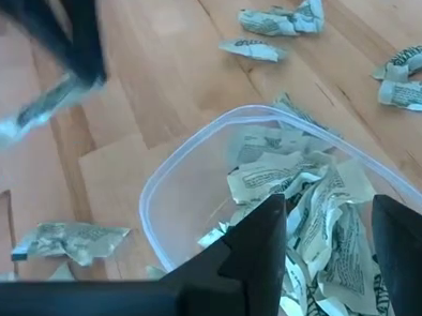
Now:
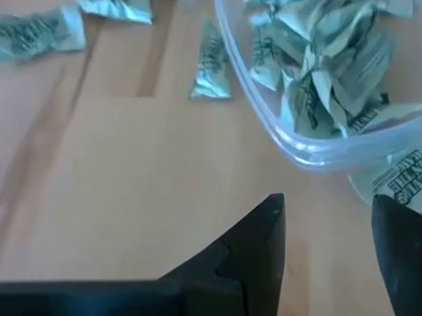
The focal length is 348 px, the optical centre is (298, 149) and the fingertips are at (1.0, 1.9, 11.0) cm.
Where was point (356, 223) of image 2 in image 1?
out of view
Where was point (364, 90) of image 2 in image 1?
[365, 273]
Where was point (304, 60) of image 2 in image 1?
[297, 287]
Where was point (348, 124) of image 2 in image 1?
out of view
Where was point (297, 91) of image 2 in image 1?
out of view
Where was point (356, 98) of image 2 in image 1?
[362, 289]
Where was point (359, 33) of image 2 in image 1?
[336, 229]
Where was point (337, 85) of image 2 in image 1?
[345, 294]
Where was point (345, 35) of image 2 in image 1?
[322, 237]
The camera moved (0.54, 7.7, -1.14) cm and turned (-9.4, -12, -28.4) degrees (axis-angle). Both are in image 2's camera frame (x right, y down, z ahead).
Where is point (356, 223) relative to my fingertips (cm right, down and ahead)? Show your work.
In image 1: out of view, so can't triangulate
Estimated depth ≈ 16.6 cm
Right of the camera = (x - centre x) * depth / focal length = (356 - 298) * 16.6 / 348 = 2.8 cm
Down from the camera = (y - centre y) * depth / focal length = (223 - 149) * 16.6 / 348 = 3.5 cm
From the fingertips = (right, down, depth) - fingertips = (2.8, 3.5, 16.6) - (1.0, 1.9, 11.0) = (1.8, 1.6, 5.6) cm
Between the fingers? no
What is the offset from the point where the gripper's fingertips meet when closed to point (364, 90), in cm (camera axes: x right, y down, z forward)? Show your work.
In image 1: (365, 273)
Lens distortion: small
Without the rotation = (365, 273) rotated by (9.4, 12, 28.4) degrees = (382, 252)
Shift in y = 252 - 90 = 162 px
Pixels from centre = 252 - 149 = 103 px
Depth = (focal length * move down - pixels from centre * move ahead) / shift = (348 * 7.7 - 103 * (-1.14)) / 162 = (2679.6 - (-117.42)) / 162 = 2797.02 / 162 = 17.3 cm
Right of the camera = (x - centre x) * depth / focal length = (364 - 298) * 17.3 / 348 = 3.3 cm
Down from the camera = (y - centre y) * depth / focal length = (90 - 149) * 17.3 / 348 = -2.9 cm
From the fingertips = (right, down, depth) - fingertips = (3.3, -2.9, 17.3) - (1.0, 1.9, 11.0) = (2.3, -4.8, 6.3) cm
Between the fingers? no
